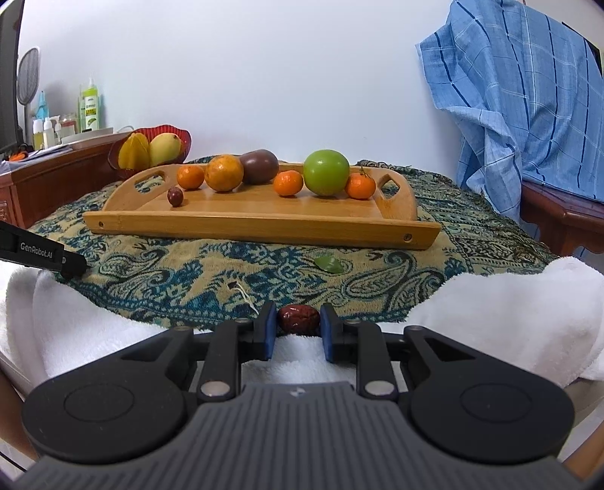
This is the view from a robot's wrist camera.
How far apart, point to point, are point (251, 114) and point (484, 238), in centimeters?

Around 69.0 centimeters.

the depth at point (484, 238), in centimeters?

Around 27.7 centimeters.

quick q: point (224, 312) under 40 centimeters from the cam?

Yes.

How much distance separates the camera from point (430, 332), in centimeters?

Around 8.7 centimeters.

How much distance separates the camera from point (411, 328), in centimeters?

Around 9.0 centimeters.

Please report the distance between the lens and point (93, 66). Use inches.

Around 26.7 inches.

